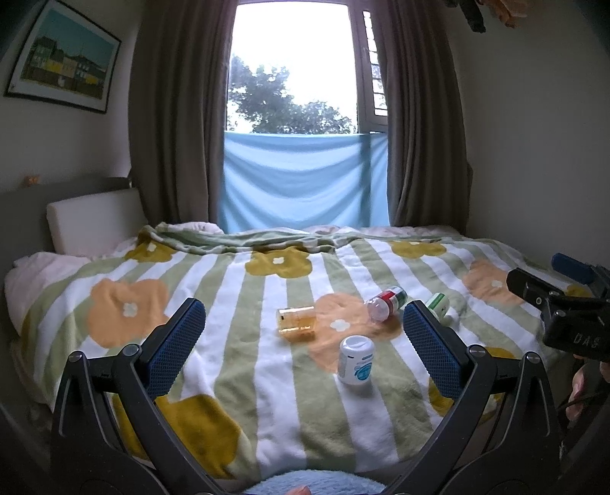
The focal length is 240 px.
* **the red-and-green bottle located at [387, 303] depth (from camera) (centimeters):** 49.7
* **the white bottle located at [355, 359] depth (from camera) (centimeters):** 33.7
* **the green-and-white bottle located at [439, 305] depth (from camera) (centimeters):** 46.0
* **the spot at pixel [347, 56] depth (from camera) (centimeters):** 127.1
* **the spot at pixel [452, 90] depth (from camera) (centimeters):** 112.2
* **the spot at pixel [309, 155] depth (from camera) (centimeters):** 137.8
